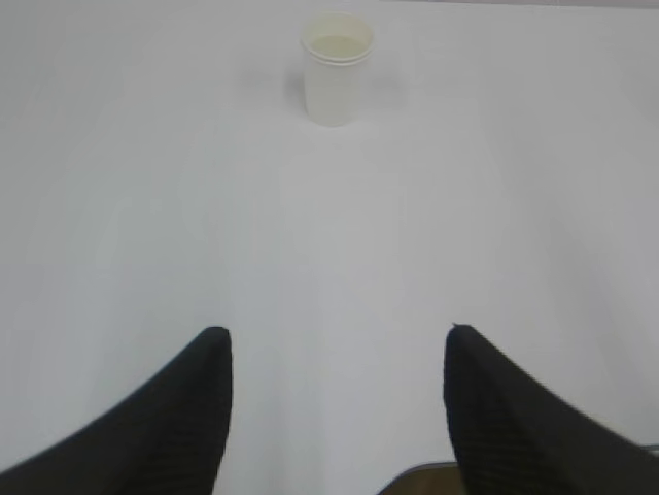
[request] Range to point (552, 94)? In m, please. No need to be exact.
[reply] 0.59
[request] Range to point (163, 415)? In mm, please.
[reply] 81
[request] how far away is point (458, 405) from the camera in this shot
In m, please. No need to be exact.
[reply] 0.11
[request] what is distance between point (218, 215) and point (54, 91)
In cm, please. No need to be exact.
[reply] 24
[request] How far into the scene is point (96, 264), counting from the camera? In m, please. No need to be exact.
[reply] 0.41
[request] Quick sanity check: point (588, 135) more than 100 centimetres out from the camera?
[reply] No.
